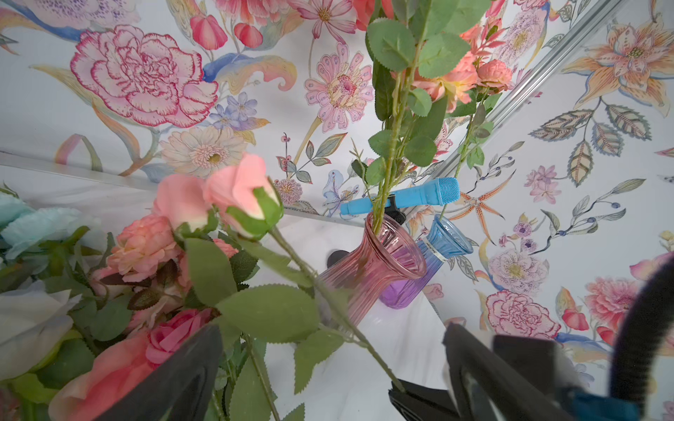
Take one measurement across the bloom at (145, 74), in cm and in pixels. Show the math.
Real size ≈ 12.4 cm
Opposite edges: (127, 117), (162, 35)
Size in the image = √((162 − 127)² + (117 − 35)²) = 89 px
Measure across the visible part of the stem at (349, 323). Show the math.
Real size ≈ 16.3 cm
Opposite edges: (272, 227), (403, 392)
Size in the image = √((403 − 272)² + (392 − 227)²) = 211 px
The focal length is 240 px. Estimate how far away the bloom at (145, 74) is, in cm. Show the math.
Depth = focal length × real size ÷ size in the image = 240 × 12.4 ÷ 89 = 33.4 cm
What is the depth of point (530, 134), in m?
0.648
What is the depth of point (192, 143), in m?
0.410
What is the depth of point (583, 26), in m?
0.586
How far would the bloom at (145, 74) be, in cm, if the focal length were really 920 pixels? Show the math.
Depth = focal length × real size ÷ size in the image = 920 × 12.4 ÷ 89 = 128.2 cm
